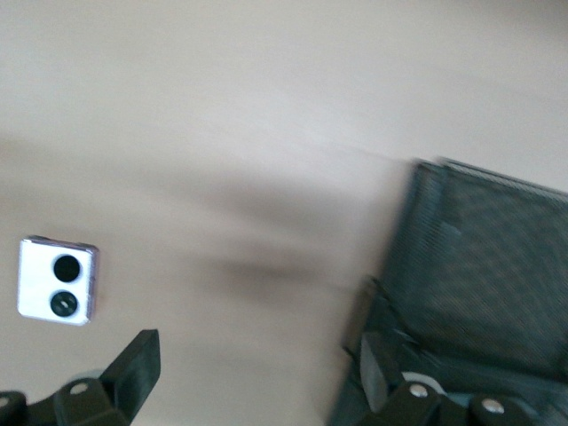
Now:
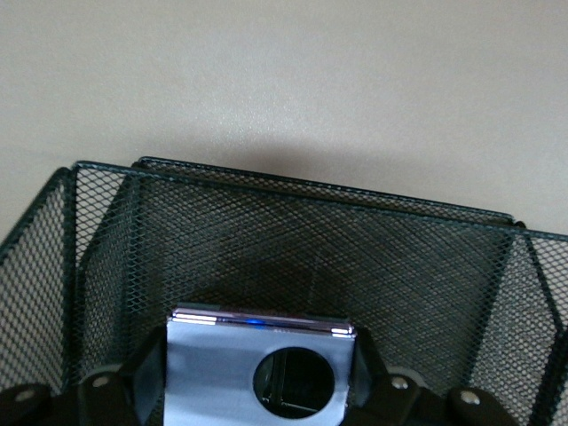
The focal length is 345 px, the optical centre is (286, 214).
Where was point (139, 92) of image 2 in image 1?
[426, 124]
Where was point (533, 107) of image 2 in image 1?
out of view
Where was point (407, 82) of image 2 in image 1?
out of view
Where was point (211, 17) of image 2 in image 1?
[475, 89]
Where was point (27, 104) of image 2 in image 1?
[363, 123]
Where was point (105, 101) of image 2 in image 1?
[406, 127]
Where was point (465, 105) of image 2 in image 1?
out of view
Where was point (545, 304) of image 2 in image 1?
out of view
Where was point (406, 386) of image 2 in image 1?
on the gripper
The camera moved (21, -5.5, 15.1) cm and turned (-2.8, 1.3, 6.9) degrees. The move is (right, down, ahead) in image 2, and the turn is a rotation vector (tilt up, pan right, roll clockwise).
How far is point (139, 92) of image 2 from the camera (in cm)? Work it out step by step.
Match in image 1: (426, 124)
Lens distortion: small
Without the rotation = (426, 124) rotated by (2.8, -1.3, -6.9) degrees = (406, 91)
Parallax in x = 406 - 139 = 267 px
Pixels from centre = 406 - 286 = 120 px
Depth = (focal length * move right - pixels from centre * move ahead) / parallax = (345 * 21 - 120 * 15.1) / 267 = (7245 - 1812) / 267 = 5433 / 267 = 20.3 cm
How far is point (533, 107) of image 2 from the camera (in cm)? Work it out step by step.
Match in image 1: out of view, so can't triangulate
Estimated depth ≈ 21.2 cm
